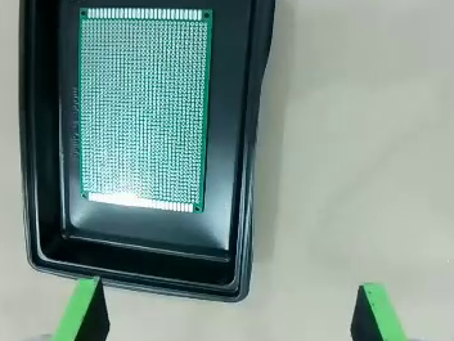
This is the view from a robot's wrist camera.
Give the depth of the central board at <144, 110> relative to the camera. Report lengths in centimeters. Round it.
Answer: 26
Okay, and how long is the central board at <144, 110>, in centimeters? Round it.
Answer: 12
